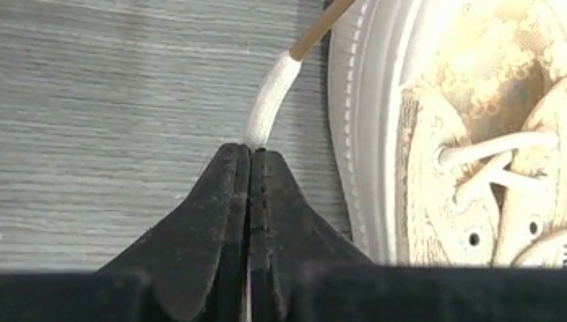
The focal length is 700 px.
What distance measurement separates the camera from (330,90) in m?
0.27

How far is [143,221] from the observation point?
10.40 inches

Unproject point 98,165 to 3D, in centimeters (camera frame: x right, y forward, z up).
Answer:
(-6.7, 25.3, -0.1)

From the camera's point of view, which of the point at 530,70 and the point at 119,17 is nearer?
the point at 119,17

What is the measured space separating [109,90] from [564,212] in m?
0.17

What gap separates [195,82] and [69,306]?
229 mm

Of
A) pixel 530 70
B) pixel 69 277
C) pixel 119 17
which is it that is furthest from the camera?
pixel 530 70

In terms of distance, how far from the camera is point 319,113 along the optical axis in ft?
0.92

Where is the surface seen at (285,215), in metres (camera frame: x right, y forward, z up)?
(0.000, 0.104, -0.008)

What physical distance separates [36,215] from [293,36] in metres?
0.12

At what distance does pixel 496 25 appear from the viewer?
0.813 feet

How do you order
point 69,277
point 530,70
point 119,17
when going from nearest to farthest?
1. point 69,277
2. point 119,17
3. point 530,70

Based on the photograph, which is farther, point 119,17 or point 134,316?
point 119,17

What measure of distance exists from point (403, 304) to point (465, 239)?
22.5 cm

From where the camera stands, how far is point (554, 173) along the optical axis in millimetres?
265

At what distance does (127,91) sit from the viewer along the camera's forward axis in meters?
0.25

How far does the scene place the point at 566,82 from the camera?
259 mm

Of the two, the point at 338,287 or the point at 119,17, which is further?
the point at 119,17

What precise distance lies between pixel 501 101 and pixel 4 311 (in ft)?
0.84

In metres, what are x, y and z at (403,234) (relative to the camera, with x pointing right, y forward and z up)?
(0.041, 0.248, -0.025)

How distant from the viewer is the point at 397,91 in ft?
0.78

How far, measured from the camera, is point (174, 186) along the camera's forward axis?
26.5 centimetres
